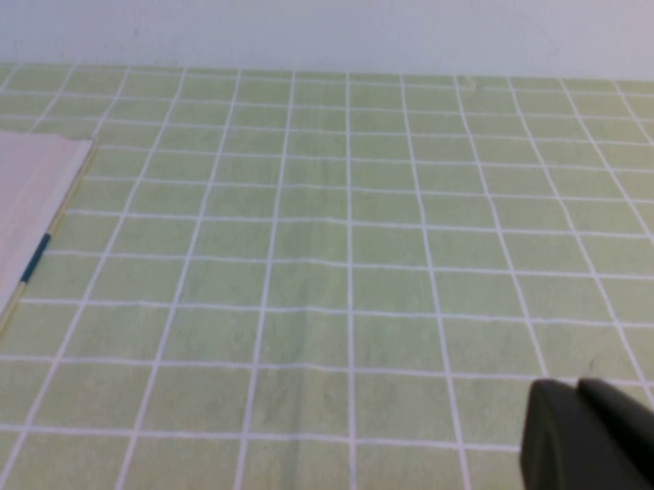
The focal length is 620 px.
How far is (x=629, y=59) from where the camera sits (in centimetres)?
56.7

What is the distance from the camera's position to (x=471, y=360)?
0.315 metres

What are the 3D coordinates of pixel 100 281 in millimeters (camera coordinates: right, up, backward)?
(-125, -12, -348)

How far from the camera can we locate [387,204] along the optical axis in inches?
16.34

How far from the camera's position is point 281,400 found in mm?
291

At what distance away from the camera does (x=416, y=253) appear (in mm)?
378

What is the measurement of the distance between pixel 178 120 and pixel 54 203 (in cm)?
13.1

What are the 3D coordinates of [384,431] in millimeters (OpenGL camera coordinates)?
(27, -78, -281)

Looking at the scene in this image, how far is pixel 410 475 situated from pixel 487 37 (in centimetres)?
42.0

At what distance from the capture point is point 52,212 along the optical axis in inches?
15.35

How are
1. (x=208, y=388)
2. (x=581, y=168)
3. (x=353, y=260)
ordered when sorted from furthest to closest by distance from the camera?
(x=581, y=168)
(x=353, y=260)
(x=208, y=388)

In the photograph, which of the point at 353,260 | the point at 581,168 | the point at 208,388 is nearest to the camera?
the point at 208,388

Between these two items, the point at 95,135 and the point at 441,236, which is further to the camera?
the point at 95,135

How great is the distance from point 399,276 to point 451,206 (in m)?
0.083

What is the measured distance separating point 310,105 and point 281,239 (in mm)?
180

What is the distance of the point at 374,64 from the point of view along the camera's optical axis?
566mm

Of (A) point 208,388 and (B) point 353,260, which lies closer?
(A) point 208,388

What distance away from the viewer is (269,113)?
506 millimetres

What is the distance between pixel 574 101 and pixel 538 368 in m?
0.316

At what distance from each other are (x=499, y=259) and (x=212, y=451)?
20.5cm

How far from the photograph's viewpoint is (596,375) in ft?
1.023

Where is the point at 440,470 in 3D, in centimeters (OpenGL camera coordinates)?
(5.0, -9.1, -26.8)
